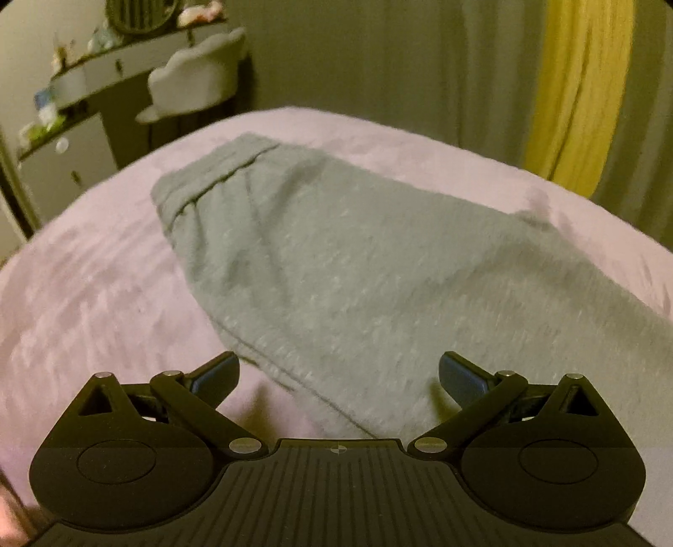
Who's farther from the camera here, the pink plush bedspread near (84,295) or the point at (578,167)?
The point at (578,167).

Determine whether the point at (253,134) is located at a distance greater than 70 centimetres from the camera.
No.

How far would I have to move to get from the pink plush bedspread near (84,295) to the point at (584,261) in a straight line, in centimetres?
47.6 centimetres.

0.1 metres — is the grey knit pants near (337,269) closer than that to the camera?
No.

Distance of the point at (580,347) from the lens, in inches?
7.5 inches.

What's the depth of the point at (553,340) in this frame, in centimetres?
19.8 centimetres.

